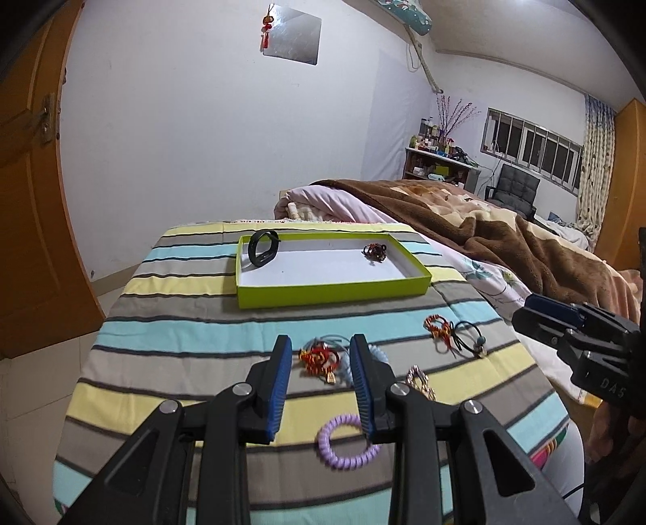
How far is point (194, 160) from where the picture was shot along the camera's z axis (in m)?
1.060

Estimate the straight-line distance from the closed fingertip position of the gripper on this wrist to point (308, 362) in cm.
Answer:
11.4

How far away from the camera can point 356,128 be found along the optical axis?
166.6 cm

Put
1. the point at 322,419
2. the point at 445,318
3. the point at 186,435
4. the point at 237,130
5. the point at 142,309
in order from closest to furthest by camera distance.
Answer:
the point at 186,435, the point at 322,419, the point at 142,309, the point at 445,318, the point at 237,130

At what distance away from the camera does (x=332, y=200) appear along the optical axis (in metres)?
0.760

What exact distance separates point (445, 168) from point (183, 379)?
8.958 ft

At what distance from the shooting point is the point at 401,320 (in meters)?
0.312

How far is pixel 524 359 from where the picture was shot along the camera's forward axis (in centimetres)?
25.2

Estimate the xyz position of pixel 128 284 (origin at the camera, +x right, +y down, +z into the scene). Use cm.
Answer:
(-29.8, 1.1, 30.4)

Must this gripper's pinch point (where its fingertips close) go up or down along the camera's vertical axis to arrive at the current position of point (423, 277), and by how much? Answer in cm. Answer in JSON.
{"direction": "up", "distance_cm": 3.5}

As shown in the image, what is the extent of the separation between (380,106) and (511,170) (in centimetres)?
143.4

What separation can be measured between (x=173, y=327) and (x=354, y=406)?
0.218 m

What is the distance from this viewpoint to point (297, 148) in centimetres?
143.8

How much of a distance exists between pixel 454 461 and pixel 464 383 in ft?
0.738

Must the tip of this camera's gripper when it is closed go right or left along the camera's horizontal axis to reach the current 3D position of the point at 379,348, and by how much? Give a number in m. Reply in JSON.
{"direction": "right", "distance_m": 0.068}

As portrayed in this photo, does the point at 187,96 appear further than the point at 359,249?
Yes

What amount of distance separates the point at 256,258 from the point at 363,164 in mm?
1866

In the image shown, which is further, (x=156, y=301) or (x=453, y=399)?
(x=156, y=301)

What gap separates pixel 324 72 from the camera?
122.4 centimetres

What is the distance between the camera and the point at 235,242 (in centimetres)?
44.1

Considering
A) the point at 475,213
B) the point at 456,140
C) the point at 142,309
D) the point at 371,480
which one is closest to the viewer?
the point at 371,480

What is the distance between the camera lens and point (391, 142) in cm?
201.4

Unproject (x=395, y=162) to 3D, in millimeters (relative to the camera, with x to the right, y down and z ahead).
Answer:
(764, -1144, 2212)

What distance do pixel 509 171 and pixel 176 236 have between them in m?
2.717

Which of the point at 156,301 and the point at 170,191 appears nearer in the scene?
the point at 156,301

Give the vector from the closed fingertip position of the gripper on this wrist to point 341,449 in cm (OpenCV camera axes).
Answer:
(1.8, 10.7, 3.8)

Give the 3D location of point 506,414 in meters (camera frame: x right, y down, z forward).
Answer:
(0.208, 0.152, 0.185)
